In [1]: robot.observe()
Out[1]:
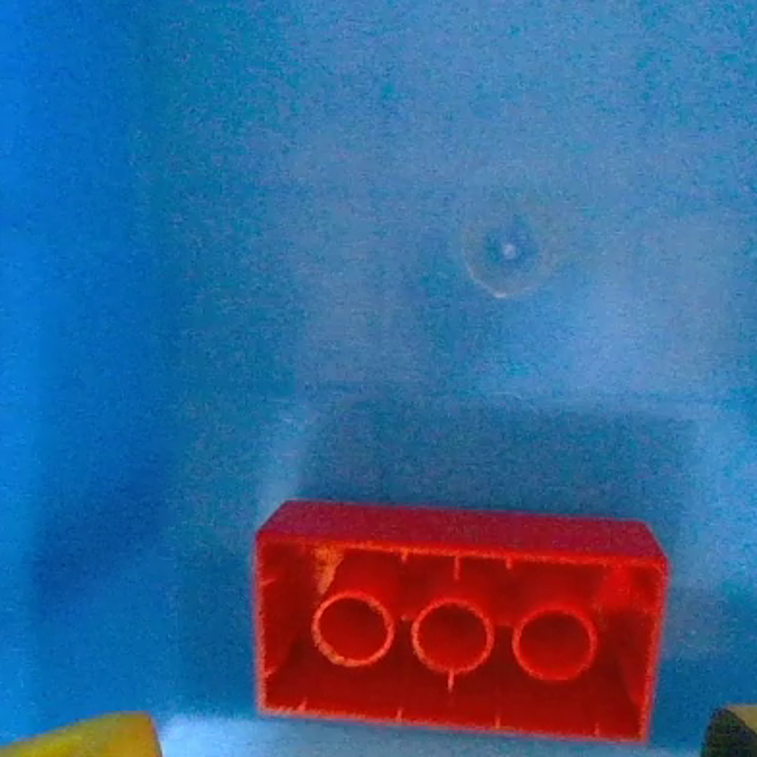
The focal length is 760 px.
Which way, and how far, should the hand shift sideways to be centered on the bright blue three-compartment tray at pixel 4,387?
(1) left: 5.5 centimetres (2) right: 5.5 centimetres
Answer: (1) left: 5.5 centimetres
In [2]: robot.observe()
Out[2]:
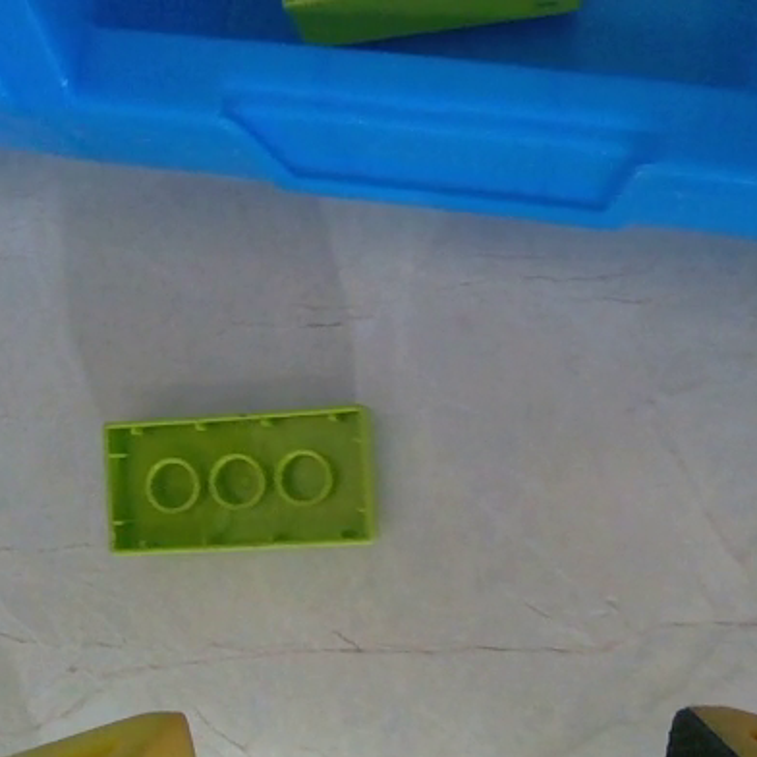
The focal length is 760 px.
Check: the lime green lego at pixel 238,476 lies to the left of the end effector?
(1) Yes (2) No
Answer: (1) Yes
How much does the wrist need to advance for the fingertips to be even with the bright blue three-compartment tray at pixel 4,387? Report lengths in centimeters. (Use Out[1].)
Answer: 2.3 centimetres
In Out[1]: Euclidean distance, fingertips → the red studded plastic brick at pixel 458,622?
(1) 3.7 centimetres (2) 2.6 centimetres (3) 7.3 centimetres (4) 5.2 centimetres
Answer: (1) 3.7 centimetres
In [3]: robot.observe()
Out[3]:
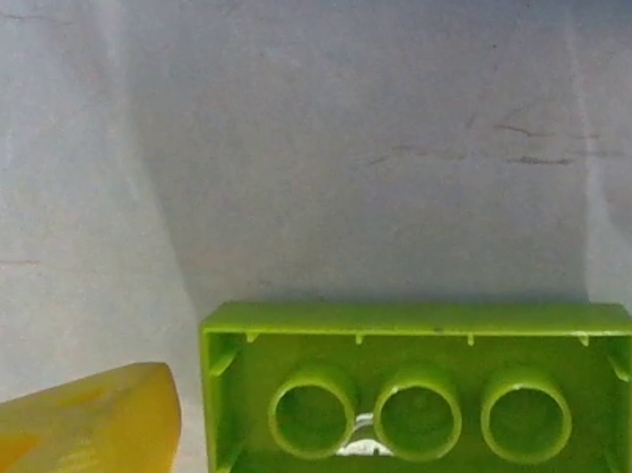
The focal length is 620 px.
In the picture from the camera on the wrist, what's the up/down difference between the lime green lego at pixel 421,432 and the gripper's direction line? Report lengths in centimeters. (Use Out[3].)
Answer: down: 0.5 centimetres
